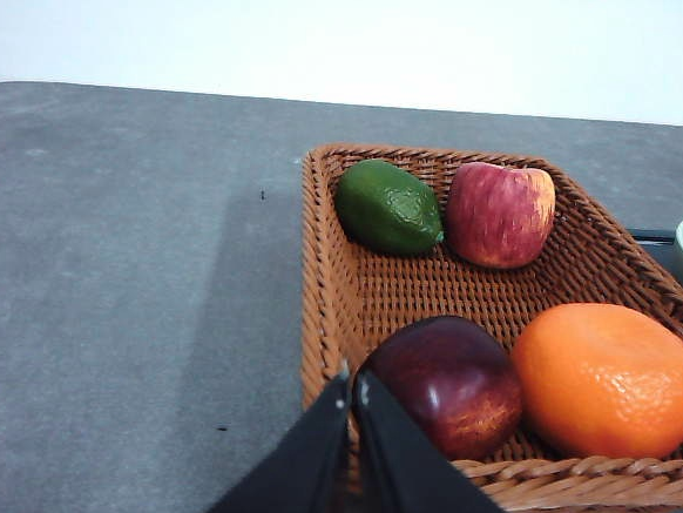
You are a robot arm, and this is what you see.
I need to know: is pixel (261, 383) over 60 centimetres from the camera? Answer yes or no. No.
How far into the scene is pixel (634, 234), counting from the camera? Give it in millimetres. ~451 millimetres.
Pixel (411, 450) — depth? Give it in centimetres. ~8.9 centimetres.
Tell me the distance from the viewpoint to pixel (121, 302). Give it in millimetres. ~331 millimetres.
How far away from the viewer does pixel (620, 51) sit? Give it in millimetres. ~697 millimetres.
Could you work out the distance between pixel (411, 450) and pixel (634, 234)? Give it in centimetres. ~43.6 centimetres.
